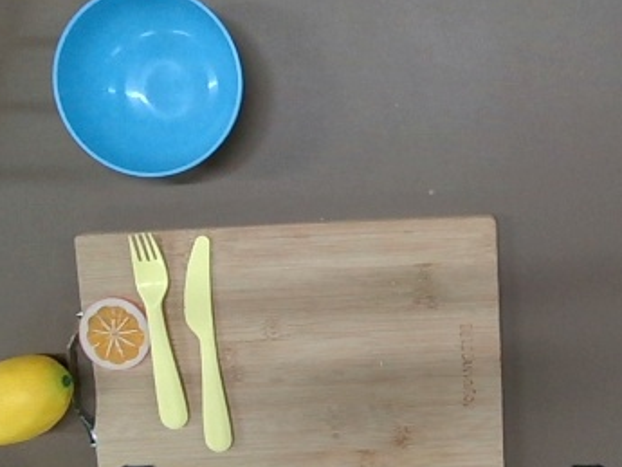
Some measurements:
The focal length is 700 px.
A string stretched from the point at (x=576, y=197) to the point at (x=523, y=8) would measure 6.0 in.
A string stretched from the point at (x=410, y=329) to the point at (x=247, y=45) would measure 10.0 in.
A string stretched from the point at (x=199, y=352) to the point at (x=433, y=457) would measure 8.1 in.
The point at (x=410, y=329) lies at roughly 21.5 in from the camera.
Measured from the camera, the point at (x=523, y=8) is 20.3 in away.
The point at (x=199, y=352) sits 22.5 in from the camera.
